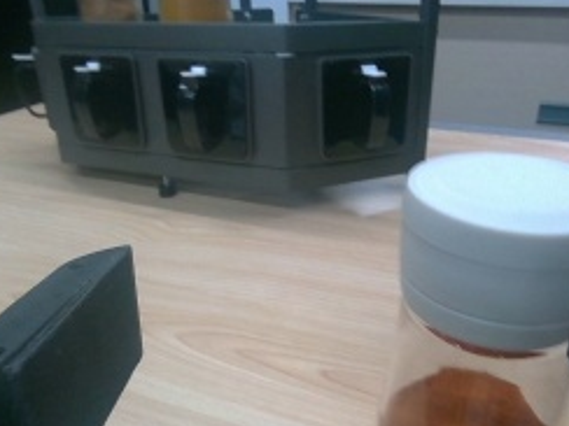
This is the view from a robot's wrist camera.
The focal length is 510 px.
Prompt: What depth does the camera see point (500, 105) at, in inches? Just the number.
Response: 65.9

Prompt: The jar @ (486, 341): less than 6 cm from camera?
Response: no

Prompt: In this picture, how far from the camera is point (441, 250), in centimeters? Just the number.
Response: 14.7

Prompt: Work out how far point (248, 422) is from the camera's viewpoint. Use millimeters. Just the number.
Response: 267

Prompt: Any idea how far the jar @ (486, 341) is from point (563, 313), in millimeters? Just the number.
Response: 23

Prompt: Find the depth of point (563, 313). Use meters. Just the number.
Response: 0.142

